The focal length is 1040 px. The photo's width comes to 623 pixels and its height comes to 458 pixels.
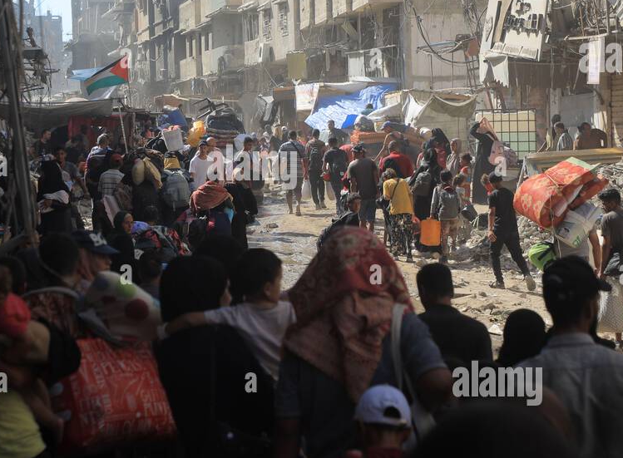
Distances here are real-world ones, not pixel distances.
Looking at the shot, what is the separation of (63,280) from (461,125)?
25.2m

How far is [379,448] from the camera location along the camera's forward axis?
3173mm

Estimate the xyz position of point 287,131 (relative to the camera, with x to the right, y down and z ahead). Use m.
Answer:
(-0.89, -3.59, 38.16)

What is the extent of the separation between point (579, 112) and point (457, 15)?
44.4 ft

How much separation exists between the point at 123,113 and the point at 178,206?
14.3 metres

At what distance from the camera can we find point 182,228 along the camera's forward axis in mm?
11781

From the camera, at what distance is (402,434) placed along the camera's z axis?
3202 mm

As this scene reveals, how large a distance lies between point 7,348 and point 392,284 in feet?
4.28

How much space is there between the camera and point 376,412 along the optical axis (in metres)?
3.17

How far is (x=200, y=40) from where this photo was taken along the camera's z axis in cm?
6360

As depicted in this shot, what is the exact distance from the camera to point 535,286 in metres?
13.6

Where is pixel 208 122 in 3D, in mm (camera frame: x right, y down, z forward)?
(-2950, -3046, 29491)

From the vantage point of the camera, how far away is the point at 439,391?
11.3 feet

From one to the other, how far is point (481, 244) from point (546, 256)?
5.90 metres

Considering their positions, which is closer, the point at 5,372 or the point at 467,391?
the point at 5,372

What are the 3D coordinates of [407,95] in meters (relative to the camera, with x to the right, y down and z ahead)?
(2.58, -3.63, 28.20)

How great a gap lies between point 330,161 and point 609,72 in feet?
20.2

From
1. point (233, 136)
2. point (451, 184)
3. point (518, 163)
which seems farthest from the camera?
point (233, 136)

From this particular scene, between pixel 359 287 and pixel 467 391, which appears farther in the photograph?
pixel 467 391

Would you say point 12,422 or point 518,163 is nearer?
point 12,422

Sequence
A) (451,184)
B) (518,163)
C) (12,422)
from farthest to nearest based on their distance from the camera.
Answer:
(518,163)
(451,184)
(12,422)

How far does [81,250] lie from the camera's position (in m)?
4.94

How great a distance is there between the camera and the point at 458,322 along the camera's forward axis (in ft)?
15.7
